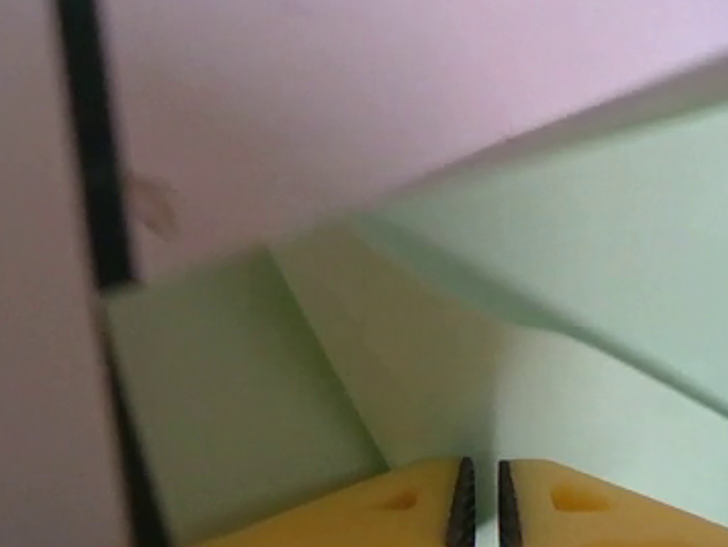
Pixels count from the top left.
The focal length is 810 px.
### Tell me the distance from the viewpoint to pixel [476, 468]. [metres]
about 0.098 m

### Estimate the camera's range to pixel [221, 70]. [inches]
about 3.0 in

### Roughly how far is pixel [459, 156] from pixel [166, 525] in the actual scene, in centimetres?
about 4.8 cm

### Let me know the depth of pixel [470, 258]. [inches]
about 3.6 in

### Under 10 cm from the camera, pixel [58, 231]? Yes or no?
yes

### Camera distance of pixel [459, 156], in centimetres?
about 9.0 cm

